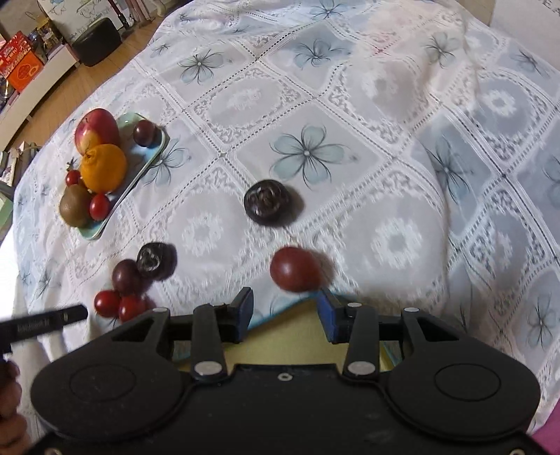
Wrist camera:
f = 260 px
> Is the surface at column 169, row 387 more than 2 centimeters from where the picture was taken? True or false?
true
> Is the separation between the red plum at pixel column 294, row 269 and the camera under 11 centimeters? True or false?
false
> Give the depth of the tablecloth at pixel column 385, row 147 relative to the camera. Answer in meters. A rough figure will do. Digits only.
0.25
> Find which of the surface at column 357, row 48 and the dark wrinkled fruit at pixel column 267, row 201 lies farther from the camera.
surface at column 357, row 48
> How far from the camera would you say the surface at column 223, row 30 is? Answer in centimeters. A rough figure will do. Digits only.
44
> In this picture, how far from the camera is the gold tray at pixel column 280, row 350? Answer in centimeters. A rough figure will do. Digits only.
20
